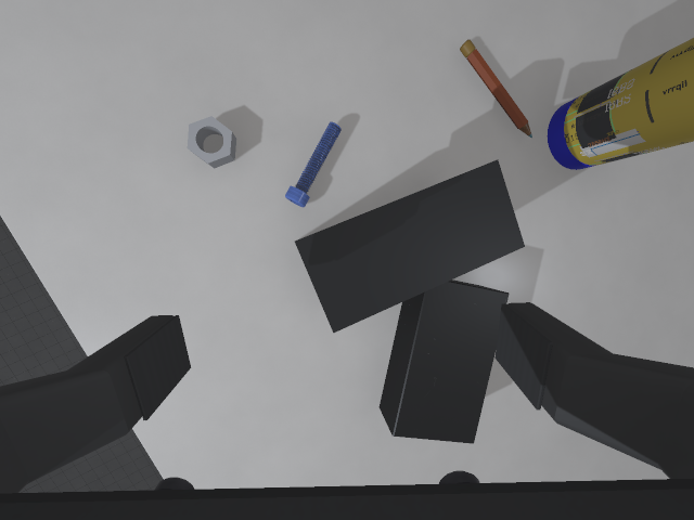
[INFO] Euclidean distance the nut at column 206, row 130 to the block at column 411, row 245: 0.15 m
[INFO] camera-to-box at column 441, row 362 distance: 0.19 m
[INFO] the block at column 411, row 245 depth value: 0.15 m
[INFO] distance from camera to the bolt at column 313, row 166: 0.19 m
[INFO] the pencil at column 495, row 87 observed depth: 0.21 m
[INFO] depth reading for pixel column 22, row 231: 0.18 m
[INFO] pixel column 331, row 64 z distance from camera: 0.20 m
